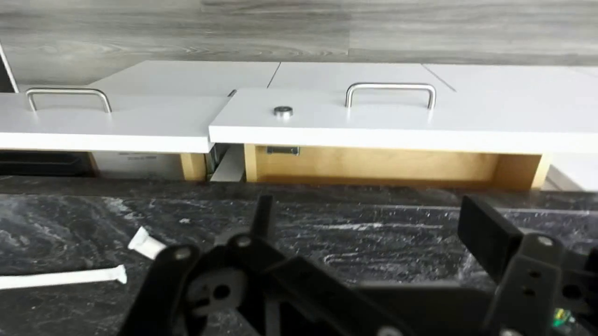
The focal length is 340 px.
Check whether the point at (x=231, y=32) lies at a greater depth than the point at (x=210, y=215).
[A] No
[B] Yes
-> B
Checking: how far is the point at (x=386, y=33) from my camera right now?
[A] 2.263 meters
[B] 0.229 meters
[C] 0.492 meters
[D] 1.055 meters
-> D
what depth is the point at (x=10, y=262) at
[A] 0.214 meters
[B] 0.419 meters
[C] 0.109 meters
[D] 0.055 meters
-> B
